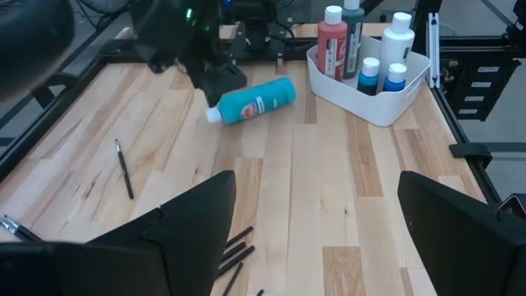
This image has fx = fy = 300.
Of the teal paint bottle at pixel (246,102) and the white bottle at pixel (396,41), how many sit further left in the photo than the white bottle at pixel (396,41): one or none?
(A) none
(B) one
B
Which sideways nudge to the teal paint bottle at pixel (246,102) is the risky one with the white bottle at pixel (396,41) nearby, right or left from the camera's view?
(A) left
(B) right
B
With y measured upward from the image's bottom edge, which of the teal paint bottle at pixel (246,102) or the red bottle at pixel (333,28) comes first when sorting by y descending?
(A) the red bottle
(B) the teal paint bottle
A
